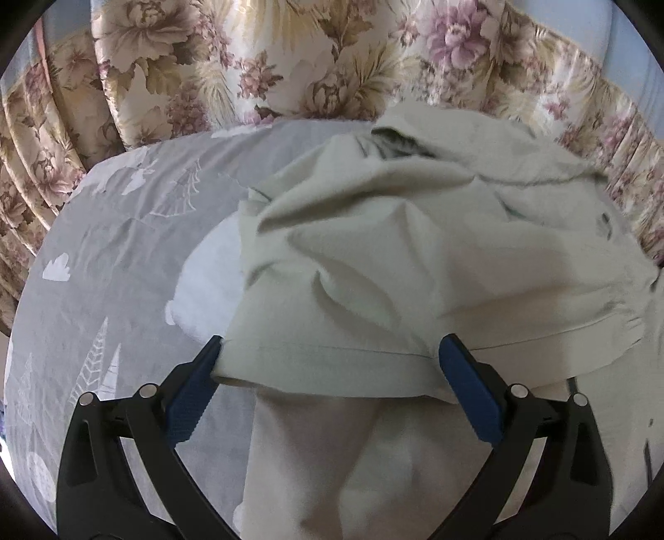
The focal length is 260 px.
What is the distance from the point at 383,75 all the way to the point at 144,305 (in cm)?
43.5

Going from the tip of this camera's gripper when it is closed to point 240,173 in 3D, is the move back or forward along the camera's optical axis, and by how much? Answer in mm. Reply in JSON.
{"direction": "forward", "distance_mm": 90}

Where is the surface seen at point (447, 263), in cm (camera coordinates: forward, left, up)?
(11.8, -5.7, 0.1)

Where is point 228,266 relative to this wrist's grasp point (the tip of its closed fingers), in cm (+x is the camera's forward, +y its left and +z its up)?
(3.4, 7.0, 3.4)

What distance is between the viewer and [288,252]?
0.120 meters

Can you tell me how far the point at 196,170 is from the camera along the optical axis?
8.87 inches

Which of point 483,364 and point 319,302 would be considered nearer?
point 483,364

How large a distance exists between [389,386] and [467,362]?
1.38 inches

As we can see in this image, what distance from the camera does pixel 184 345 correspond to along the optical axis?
13.2 centimetres

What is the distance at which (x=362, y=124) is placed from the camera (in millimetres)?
283

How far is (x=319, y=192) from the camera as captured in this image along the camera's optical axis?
0.136 metres

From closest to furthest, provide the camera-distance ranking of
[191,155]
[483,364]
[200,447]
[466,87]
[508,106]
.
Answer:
[483,364]
[200,447]
[191,155]
[466,87]
[508,106]

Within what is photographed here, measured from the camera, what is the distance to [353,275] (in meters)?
0.117

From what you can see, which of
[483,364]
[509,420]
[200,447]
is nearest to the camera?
[509,420]

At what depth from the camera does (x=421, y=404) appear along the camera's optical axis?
0.111 meters

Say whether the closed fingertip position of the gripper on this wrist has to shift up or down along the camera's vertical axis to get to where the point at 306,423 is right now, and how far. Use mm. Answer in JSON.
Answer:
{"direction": "down", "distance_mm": 34}

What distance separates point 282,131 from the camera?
0.267 metres

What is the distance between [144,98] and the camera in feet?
0.799

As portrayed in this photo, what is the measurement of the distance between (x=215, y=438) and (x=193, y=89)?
453mm

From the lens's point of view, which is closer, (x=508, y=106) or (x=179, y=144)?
(x=179, y=144)

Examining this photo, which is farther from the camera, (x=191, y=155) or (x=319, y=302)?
(x=191, y=155)

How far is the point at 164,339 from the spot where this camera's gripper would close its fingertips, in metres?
0.107

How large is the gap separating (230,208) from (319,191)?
0.318 feet

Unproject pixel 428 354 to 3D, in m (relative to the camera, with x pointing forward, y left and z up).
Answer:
(0.109, -0.045, -0.042)

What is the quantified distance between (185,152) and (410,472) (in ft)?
1.170

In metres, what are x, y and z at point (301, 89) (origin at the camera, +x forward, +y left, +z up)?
(0.270, 0.039, 0.224)

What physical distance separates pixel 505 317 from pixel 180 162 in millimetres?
327
